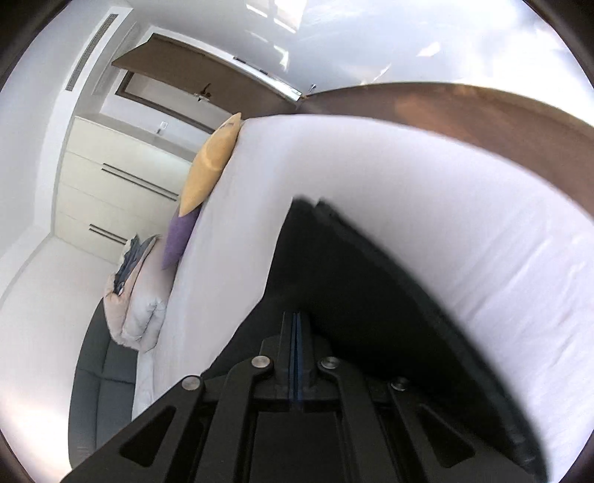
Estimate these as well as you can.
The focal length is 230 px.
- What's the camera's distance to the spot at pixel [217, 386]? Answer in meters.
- Around 0.068 meters.
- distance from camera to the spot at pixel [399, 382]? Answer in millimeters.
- It's about 66 millimeters away.
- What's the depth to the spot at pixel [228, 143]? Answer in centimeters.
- Depth: 82.6 centimeters.
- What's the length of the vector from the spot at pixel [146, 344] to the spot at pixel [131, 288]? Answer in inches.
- My estimate is 17.5 inches.
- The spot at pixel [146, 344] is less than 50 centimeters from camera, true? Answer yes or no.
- No.
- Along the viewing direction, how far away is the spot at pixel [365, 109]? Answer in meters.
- 1.250 meters.
